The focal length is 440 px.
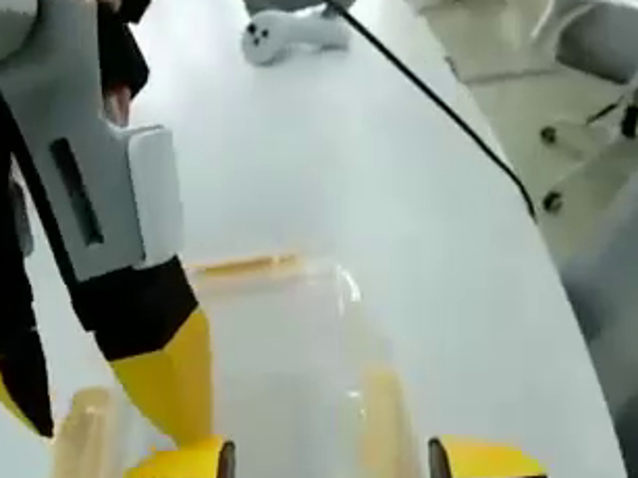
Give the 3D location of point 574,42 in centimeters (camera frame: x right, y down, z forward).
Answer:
(64.5, -50.0, 90.4)

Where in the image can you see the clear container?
[291,464]

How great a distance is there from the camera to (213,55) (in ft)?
1.87

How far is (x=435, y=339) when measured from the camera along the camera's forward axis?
22.4 centimetres

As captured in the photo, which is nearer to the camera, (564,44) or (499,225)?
(499,225)

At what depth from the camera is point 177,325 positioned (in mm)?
111

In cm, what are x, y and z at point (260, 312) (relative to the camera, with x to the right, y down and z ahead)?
(-3.5, 4.4, 26.2)

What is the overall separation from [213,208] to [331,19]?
311mm

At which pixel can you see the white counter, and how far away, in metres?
(343, 152), 0.348 metres

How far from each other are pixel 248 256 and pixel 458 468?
225 millimetres

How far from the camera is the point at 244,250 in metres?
0.30

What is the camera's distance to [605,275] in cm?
20.5

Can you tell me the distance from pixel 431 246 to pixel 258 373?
0.13m

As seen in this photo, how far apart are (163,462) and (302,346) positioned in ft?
0.50

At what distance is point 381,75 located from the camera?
42.3 cm

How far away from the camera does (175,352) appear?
0.361 ft

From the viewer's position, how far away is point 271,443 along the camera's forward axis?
0.674 feet

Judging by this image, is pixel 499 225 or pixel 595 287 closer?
pixel 595 287

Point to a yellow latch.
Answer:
(80, 454)

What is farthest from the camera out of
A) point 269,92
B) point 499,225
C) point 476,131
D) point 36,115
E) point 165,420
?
point 269,92
